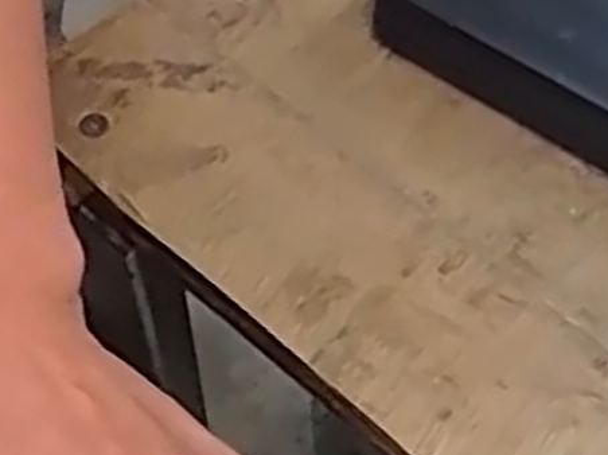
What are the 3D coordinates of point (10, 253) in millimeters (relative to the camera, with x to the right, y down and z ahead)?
(-60, 5, 225)

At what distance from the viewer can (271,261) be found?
26.5 centimetres

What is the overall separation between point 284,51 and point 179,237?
69mm

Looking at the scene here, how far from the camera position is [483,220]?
0.890 feet

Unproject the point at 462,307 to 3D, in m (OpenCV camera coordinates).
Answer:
(0.039, 0.020, 0.257)

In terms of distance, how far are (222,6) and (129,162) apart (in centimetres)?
6.1

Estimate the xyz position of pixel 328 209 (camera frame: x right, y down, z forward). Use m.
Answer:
(0.007, -0.005, 0.275)

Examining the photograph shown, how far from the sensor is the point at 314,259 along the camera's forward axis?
266 millimetres

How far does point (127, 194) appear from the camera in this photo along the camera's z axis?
0.901 ft

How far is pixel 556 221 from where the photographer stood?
271mm

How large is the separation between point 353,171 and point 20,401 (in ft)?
0.363

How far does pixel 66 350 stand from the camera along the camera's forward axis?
22.3 centimetres

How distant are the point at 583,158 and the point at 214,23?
0.370 ft

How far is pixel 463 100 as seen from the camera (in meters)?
0.293

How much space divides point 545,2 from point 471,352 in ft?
0.319

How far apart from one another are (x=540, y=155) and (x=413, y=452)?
94 mm

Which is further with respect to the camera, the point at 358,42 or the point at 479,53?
the point at 358,42

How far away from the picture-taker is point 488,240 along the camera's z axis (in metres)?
0.268

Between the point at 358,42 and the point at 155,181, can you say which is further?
the point at 358,42

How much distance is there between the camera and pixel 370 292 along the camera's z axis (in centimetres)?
26.0
